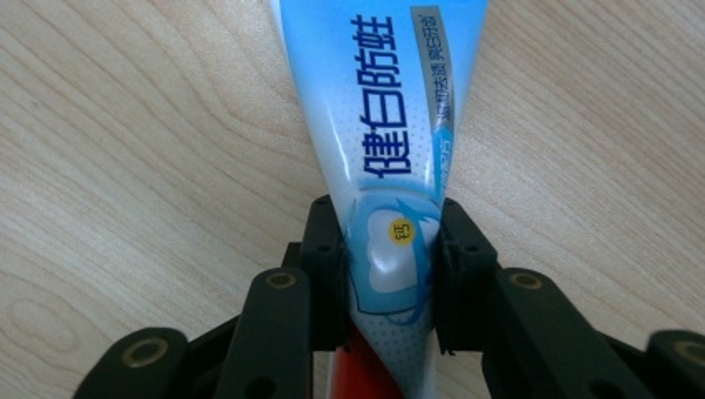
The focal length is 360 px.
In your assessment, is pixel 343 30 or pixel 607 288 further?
pixel 607 288

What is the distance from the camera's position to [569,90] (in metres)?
0.114

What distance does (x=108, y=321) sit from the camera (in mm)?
121

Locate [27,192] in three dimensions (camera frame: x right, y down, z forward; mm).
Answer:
(-106, -2, 118)

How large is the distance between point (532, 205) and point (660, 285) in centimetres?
5.1

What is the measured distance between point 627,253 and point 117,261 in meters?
0.169

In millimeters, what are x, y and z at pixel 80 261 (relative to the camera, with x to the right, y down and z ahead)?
(-90, 21, 119)

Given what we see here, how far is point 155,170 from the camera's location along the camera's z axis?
0.117 metres

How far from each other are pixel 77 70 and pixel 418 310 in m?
0.126

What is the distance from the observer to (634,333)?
4.74 inches

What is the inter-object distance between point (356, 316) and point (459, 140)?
66mm

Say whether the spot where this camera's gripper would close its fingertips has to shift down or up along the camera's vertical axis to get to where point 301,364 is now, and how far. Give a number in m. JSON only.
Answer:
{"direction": "down", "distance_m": 0.016}

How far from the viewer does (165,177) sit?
117 mm

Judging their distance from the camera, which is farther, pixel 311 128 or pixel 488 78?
pixel 488 78

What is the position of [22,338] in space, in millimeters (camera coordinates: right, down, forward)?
(-111, 47, 122)

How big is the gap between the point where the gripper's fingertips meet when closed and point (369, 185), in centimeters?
3.4

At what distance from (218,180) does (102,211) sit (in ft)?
0.132

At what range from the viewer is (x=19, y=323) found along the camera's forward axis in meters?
0.121

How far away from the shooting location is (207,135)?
0.380ft

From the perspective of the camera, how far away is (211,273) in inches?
4.70

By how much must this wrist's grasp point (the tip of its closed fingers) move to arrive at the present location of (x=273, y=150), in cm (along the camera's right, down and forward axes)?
(-3.4, -2.2, 0.4)

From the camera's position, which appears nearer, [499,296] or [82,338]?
[499,296]

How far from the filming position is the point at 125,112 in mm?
115

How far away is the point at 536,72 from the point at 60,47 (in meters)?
0.151

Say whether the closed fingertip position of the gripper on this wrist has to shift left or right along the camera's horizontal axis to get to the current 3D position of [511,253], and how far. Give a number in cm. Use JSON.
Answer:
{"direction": "right", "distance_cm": 4.4}
